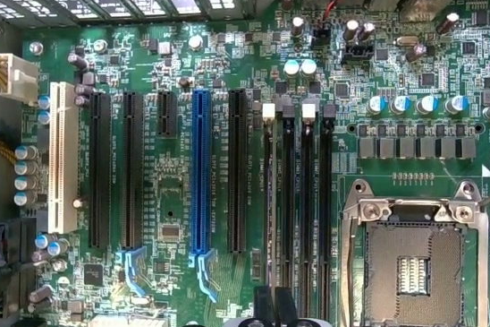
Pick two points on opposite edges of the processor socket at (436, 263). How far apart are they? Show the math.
Actual size ≈ 7.9 cm
Endpoints: (339, 262), (489, 265)
Apparent size = √((489 − 339)² + (265 − 262)²) = 150 px
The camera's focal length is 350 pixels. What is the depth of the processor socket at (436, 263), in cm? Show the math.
Depth = focal length × actual size / apparent size = 350 × 7.9 / 150 = 18.4 cm
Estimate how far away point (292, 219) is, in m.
0.196
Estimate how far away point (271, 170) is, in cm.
19.4
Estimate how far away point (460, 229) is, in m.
0.186
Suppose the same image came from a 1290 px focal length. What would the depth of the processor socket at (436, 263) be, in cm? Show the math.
Depth = focal length × actual size / apparent size = 1290 × 7.9 / 150 = 67.9 cm
